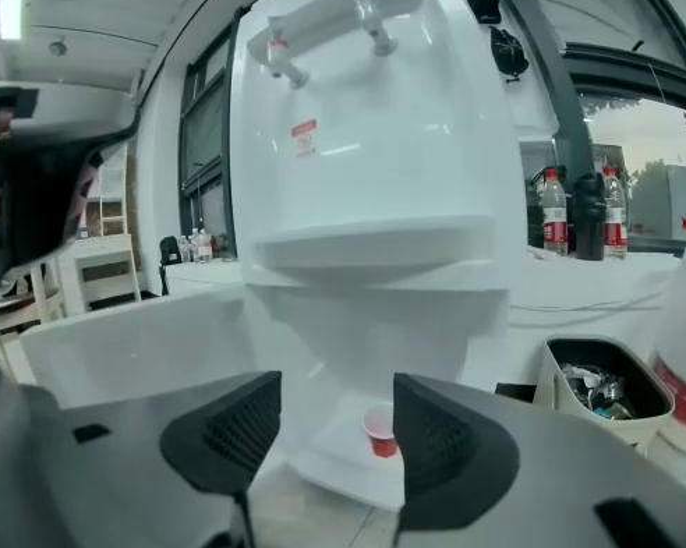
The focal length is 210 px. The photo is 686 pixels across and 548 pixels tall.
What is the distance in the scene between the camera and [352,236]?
145mm

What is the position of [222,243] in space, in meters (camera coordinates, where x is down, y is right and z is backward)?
(-0.236, -0.927, -1.483)

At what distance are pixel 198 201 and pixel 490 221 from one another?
7.071ft

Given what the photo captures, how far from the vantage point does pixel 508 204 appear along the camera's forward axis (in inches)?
4.78

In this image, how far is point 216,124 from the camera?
1230 millimetres

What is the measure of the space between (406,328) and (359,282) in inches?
8.08

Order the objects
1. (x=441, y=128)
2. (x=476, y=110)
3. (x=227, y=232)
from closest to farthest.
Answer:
(x=476, y=110) → (x=441, y=128) → (x=227, y=232)

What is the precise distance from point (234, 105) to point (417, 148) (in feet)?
0.786

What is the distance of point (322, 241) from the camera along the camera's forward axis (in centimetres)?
16.0

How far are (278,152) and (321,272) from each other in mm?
161

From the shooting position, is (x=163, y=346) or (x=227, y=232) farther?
(x=227, y=232)

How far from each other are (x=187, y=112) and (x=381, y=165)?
2442 millimetres

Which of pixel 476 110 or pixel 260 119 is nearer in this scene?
pixel 476 110

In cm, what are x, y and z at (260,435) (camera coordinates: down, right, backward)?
(6.9, -3.5, -7.3)

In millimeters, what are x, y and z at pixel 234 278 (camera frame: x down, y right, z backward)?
(19, -496, -906)

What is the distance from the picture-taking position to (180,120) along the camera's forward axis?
1497 millimetres

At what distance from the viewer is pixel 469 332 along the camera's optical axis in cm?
18.4

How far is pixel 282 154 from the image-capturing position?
0.227 m

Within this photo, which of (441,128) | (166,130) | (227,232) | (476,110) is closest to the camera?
(476,110)

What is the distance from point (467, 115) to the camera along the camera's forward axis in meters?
0.131

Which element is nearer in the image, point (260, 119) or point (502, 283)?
point (502, 283)

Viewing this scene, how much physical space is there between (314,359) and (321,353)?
1.6 cm

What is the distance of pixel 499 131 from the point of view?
11.6cm
